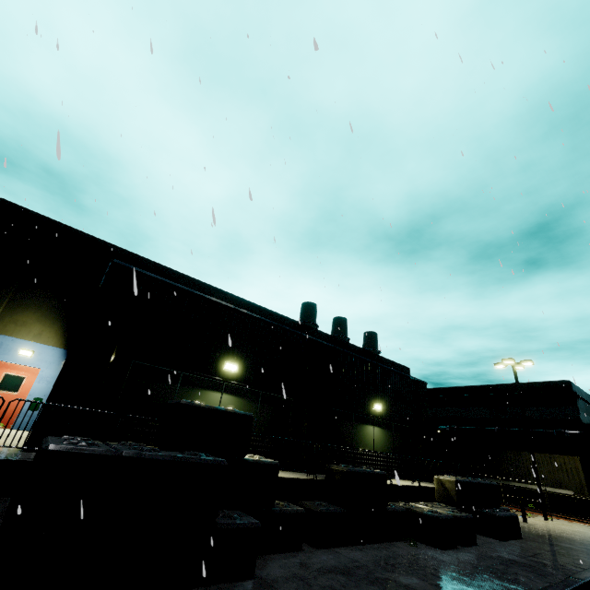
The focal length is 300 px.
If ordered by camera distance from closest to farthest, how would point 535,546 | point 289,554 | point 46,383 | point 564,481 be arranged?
point 289,554 < point 535,546 < point 46,383 < point 564,481

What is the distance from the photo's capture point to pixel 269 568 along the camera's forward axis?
594cm

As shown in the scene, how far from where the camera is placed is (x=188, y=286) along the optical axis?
58.7 ft

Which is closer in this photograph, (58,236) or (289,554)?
(289,554)

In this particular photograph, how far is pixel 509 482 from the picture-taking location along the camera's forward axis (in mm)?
25250

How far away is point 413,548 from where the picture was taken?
8.67 metres

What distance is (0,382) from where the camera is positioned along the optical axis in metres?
12.4

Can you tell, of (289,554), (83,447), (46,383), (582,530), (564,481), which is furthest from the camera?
(564,481)

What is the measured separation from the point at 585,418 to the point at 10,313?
4566 centimetres

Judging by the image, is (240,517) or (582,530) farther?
(582,530)

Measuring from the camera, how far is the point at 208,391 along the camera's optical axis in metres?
9.71

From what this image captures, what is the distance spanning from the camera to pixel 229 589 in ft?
16.1

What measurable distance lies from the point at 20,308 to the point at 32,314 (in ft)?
1.71

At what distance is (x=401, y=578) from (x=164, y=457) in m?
5.73

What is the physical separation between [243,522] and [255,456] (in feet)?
6.17

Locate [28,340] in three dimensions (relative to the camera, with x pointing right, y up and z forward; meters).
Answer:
(-11.96, -2.04, 13.22)

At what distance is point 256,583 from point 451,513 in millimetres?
8197

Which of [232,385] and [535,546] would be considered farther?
[535,546]

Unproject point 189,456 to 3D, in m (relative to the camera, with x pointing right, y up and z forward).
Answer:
(-1.93, -2.96, 5.40)

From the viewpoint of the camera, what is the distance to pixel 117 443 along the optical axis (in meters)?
5.98

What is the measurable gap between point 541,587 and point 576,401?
97.5 ft

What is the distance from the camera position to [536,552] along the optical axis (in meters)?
10.1

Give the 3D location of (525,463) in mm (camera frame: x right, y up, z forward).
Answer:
(19546, -14240, 24969)
